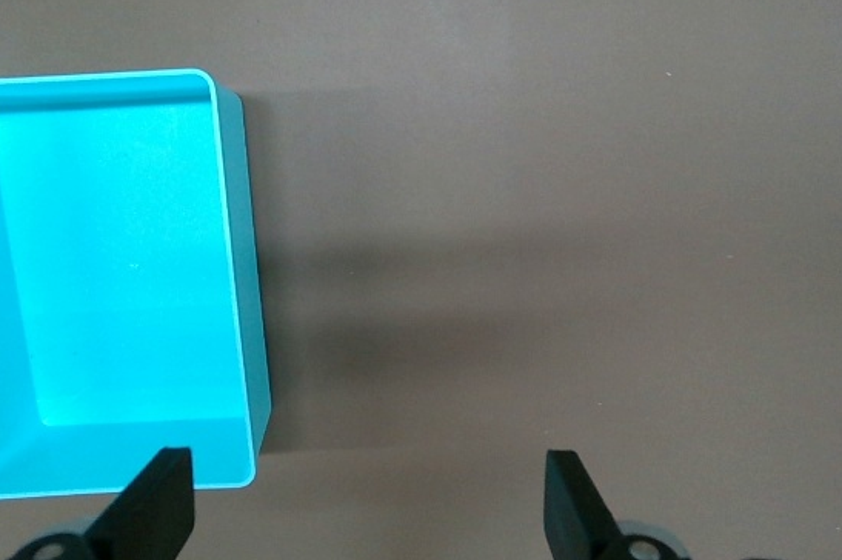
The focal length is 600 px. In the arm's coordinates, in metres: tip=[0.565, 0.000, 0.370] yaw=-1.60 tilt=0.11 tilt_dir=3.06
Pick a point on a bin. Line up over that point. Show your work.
Bin: at (239, 276)
Where the gripper would land: (400, 220)
Error right in the picture ≈ -0.121 m
Error up in the picture ≈ -0.026 m
Picture right, in the arm's axes = (cos(yaw), sin(yaw)) = (cos(-1.60), sin(-1.60)) = (-0.029, -1.000)
Picture up, in the arm's axes = (-sin(yaw), cos(yaw)) = (1.000, -0.029)
Move = error right · picture right + error up · picture up = -0.121 · (-0.029, -1.000) + (-0.026) · (1.000, -0.029) = (-0.022, 0.122) m
Goal = tip + move = (0.565, 0.000) + (-0.022, 0.122) = (0.543, 0.122) m
Length of the move = √((-0.022)² + 0.122²) = 0.124 m
Lined up before moving (within 0.02 m)? 0.124 ≥ 0.02, so no
